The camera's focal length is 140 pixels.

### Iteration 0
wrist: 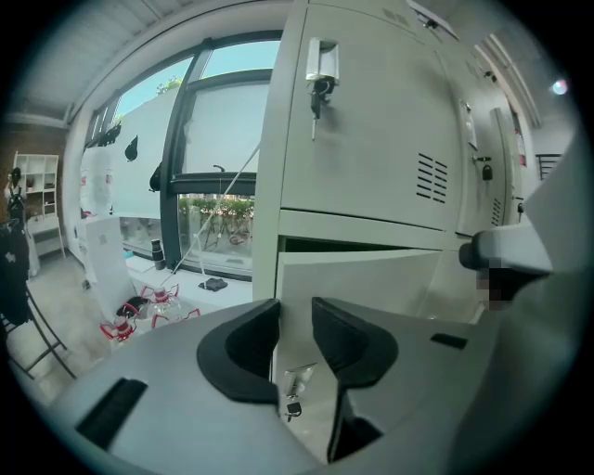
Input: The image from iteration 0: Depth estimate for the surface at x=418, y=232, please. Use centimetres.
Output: 16.0

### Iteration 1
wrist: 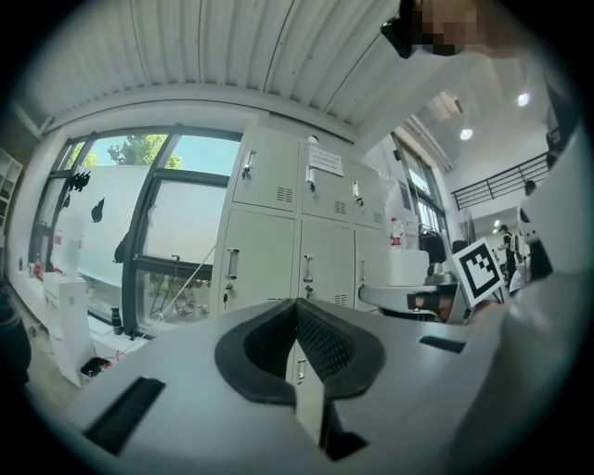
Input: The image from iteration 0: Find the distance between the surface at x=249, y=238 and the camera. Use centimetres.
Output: 101.9
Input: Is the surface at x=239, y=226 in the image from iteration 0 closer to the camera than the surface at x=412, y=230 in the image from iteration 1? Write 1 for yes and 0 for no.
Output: 1
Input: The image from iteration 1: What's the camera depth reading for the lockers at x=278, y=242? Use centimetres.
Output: 54.0
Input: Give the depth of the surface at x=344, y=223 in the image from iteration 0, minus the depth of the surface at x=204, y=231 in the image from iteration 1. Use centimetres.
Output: -93.2
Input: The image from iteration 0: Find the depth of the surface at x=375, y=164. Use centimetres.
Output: 14.4
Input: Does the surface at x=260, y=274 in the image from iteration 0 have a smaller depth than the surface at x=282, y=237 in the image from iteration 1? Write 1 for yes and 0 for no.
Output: 1
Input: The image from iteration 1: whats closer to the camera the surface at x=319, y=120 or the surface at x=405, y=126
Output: surface at x=319, y=120
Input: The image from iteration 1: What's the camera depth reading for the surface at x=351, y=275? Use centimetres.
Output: 62.8
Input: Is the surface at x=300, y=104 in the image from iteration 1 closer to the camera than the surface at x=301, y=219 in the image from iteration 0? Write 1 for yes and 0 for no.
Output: 0
